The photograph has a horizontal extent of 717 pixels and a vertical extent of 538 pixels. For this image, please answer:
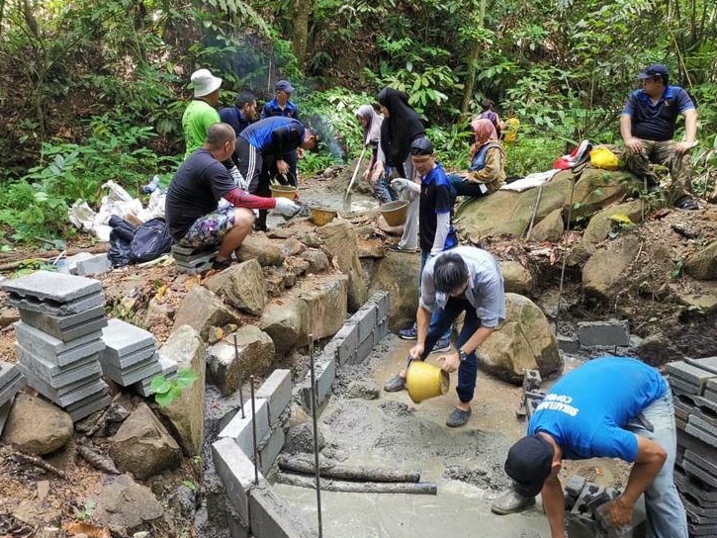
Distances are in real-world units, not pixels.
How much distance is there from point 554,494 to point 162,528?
6.70 ft

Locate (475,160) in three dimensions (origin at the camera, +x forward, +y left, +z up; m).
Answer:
(6.99, -1.54, 1.43)

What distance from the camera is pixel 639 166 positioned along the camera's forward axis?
654cm

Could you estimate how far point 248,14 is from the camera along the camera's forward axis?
9098 mm

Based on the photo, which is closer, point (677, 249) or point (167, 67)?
point (677, 249)

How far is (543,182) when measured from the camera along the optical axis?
7037mm

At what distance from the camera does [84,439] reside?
9.38ft

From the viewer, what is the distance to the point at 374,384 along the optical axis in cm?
470

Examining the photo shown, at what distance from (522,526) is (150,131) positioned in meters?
8.35

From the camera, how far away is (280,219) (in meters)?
7.02

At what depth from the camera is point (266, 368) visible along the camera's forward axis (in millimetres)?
4057

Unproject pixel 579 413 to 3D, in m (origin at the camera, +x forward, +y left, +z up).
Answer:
(2.57, -1.07, -0.71)

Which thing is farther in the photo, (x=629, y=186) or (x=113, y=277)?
(x=629, y=186)

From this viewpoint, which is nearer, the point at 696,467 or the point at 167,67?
the point at 696,467

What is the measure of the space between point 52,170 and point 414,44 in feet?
28.9

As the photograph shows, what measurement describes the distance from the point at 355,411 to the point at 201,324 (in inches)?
57.1

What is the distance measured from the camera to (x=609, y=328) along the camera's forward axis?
211 inches

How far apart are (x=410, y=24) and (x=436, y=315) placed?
10.5m

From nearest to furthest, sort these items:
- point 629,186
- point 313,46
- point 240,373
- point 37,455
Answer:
point 37,455 → point 240,373 → point 629,186 → point 313,46

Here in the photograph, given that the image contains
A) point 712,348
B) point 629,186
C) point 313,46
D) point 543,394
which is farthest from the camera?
point 313,46

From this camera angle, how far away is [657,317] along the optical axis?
5.64 meters

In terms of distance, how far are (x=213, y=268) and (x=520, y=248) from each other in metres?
3.84

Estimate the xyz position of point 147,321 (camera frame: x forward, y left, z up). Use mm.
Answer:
(3953, 1595, -401)
